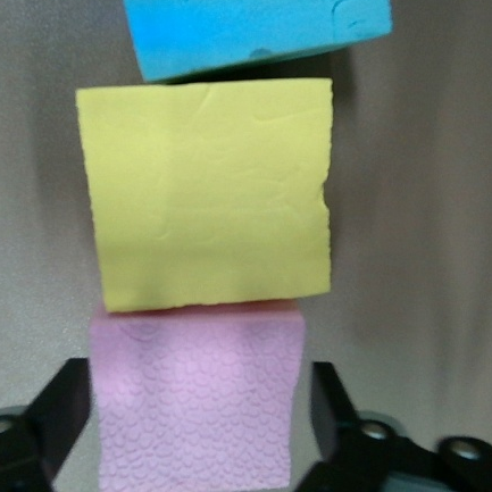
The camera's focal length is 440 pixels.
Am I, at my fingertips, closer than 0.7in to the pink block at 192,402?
No
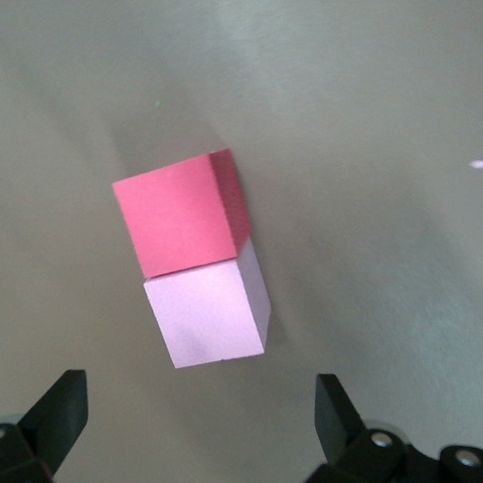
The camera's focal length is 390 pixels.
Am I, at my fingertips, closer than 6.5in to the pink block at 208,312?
Yes
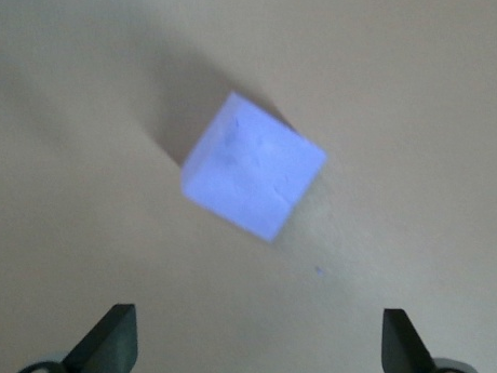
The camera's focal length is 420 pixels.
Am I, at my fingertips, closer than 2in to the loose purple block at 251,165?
No
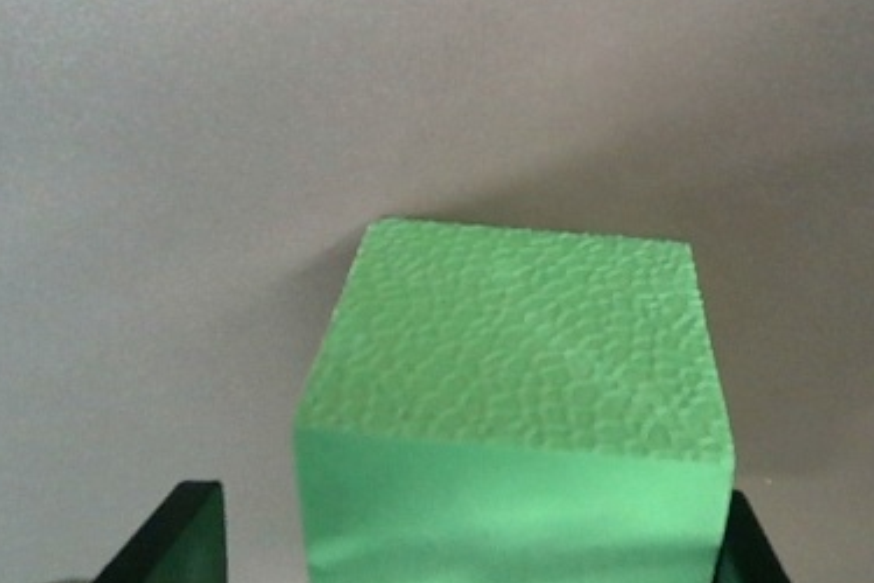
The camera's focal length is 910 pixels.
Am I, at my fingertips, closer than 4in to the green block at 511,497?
Yes
